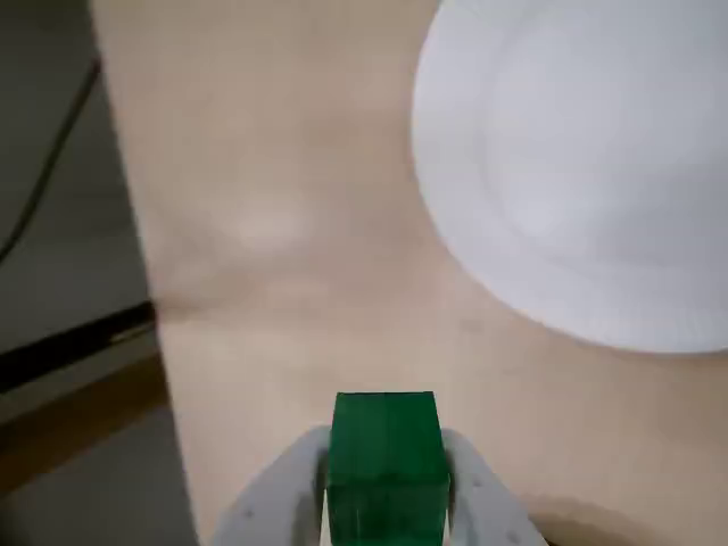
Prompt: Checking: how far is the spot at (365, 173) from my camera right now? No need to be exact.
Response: 21 centimetres

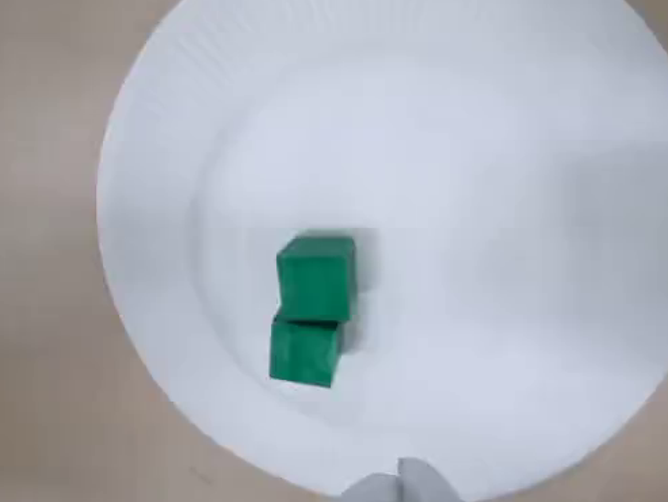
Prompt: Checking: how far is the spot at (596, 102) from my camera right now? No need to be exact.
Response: 13 centimetres

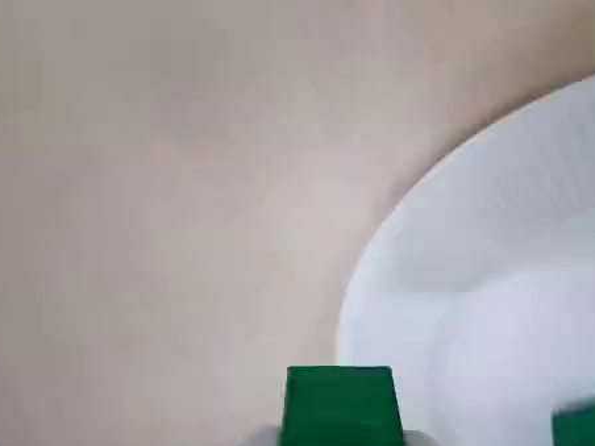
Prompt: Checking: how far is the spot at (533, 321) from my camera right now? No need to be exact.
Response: 12 centimetres

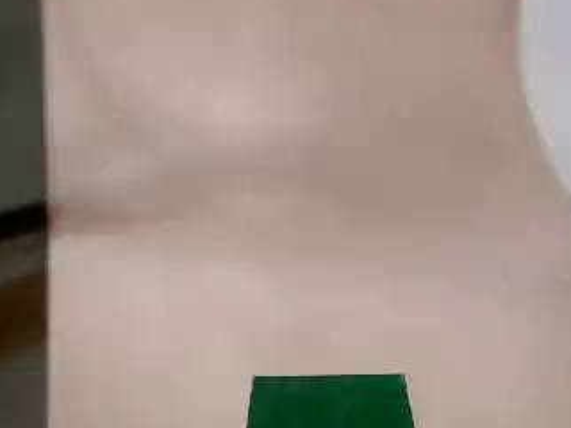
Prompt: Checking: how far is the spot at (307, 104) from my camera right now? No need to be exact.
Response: 24 centimetres

